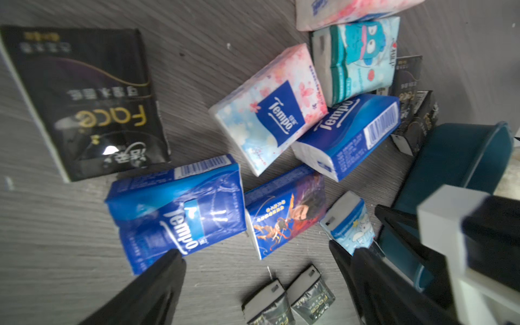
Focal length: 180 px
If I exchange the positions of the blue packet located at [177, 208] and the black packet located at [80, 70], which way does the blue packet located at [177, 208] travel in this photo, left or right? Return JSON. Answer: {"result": "left"}
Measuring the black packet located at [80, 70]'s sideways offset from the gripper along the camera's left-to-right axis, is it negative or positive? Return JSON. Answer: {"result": "negative"}
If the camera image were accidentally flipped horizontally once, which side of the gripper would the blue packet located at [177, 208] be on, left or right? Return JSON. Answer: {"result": "right"}
